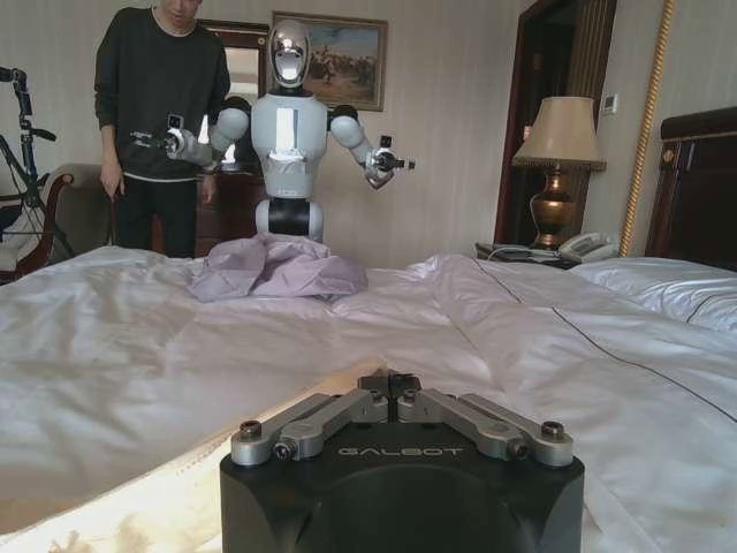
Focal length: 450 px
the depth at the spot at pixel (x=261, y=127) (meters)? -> 1.666 meters
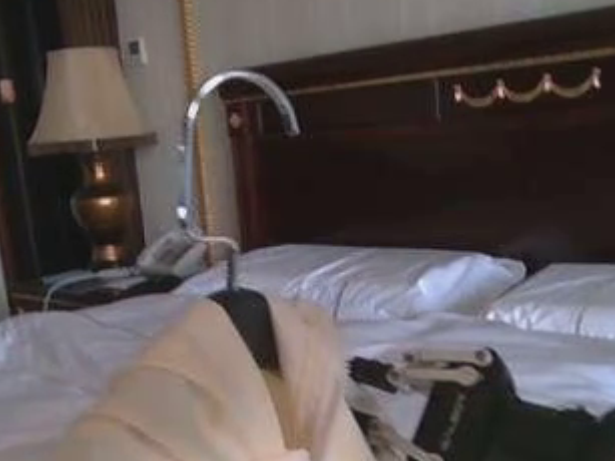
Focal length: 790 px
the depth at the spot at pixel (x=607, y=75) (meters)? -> 1.745 meters
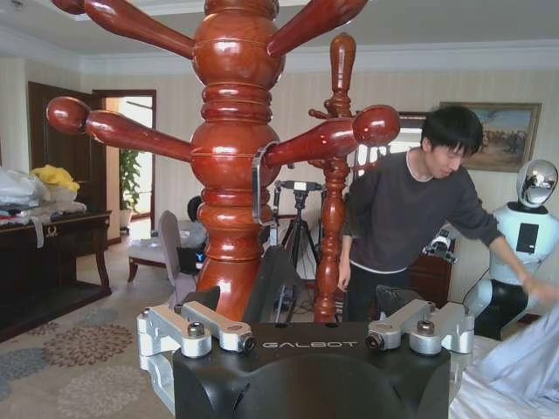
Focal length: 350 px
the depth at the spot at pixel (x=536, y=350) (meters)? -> 1.220 meters
